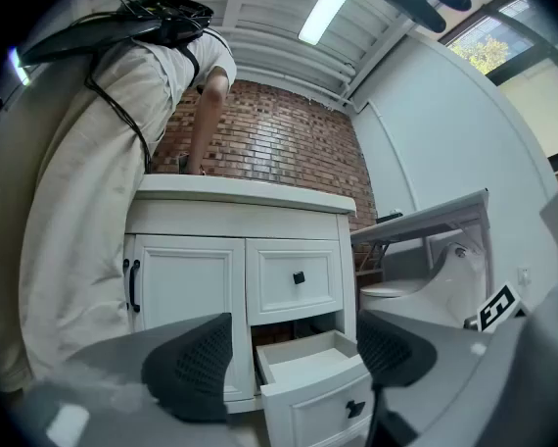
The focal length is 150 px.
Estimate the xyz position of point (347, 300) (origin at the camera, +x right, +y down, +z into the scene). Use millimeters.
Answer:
(210, 238, 394)

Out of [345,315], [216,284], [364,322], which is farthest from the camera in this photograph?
[345,315]

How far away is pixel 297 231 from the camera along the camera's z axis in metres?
0.417

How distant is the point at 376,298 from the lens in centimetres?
52.5

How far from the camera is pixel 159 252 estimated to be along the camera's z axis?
31.0 cm

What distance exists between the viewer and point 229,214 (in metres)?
0.383

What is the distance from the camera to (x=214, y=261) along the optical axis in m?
0.342

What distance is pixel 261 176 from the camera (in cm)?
95.3

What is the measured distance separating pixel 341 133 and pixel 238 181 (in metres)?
1.418

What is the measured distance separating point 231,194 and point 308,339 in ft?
1.455

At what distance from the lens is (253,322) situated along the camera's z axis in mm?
320

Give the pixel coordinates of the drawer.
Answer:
(313, 396)

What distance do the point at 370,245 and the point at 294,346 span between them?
0.854m

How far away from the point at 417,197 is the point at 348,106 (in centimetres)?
143.5

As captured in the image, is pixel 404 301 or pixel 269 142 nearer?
pixel 404 301

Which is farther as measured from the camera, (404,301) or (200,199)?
(404,301)

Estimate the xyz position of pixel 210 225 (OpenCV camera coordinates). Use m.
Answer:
(-0.173, 0.005, 0.362)

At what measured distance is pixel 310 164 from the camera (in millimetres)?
1083
